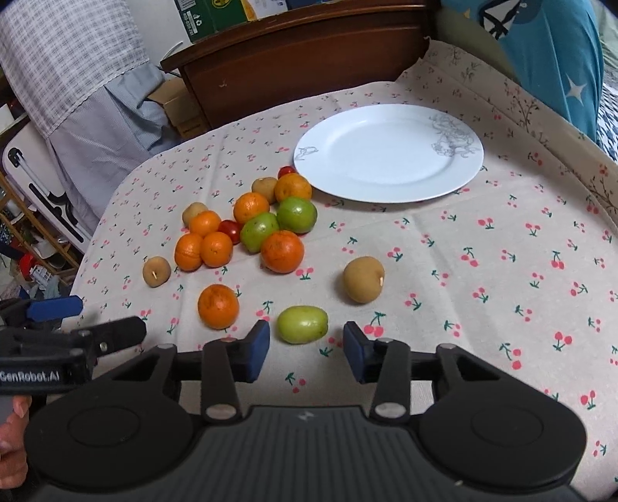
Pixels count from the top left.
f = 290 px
Before the grasp: does the green fruit near (301,323) fit within a 1.8 centimetres grip aperture? True or false?
false
Which sits further from the lens, the white plate or the dark wooden headboard?
the dark wooden headboard
camera to the green fruit near (301,323) distance pls
[centimetres] Roughly is fine.
17 centimetres
